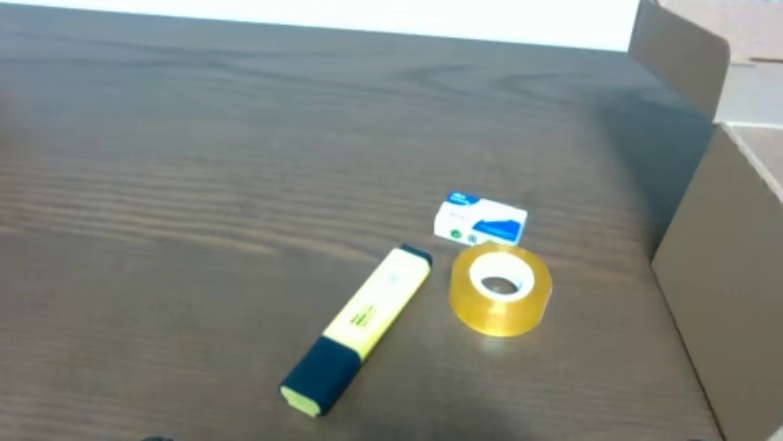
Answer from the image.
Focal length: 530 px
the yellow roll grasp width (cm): 5.4
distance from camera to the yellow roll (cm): 28.1
